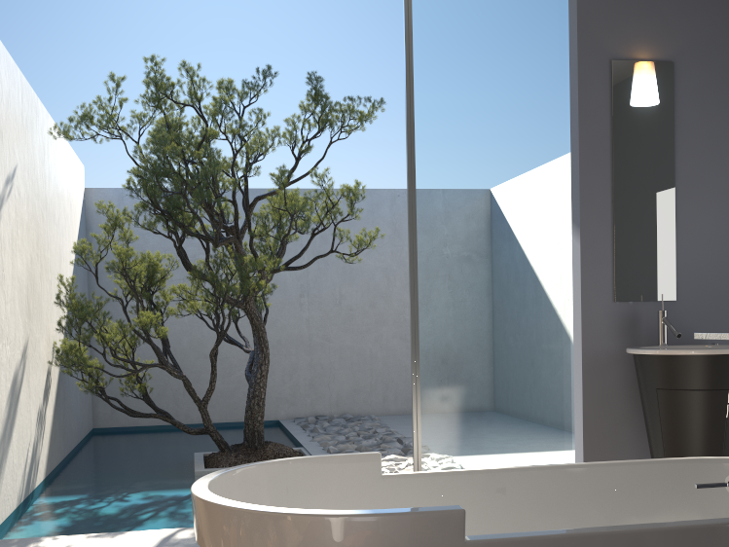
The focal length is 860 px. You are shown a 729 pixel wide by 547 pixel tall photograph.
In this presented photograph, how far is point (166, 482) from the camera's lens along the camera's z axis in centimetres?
645

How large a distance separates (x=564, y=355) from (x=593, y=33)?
170cm

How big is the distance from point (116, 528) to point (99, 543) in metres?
0.55

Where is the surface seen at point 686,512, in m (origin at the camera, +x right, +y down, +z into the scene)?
(1.10, 0.82, 2.90)

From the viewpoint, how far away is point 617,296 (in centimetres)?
461

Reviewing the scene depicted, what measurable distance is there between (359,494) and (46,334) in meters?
4.85

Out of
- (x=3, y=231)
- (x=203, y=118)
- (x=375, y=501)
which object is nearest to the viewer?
(x=375, y=501)

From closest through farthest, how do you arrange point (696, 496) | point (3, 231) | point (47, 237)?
point (696, 496), point (3, 231), point (47, 237)

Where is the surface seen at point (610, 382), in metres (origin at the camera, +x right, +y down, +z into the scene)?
(1.31, 0.58, 4.59)

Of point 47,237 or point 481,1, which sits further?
point 47,237

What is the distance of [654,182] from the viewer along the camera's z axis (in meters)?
4.69

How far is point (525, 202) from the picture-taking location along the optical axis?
184 inches

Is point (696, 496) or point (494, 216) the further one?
point (494, 216)

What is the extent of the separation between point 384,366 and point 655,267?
605 centimetres

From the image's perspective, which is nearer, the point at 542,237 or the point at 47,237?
the point at 542,237

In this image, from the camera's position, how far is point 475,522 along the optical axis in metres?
2.77

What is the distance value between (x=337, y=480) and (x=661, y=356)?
2036 mm

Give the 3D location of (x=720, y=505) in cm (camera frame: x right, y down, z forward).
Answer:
(122, 79, 291)

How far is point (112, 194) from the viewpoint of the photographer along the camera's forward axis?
9.94 metres

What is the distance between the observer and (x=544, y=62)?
474 centimetres

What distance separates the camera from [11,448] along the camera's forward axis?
5312mm

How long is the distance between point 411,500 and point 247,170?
434 centimetres

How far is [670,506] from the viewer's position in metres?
2.90
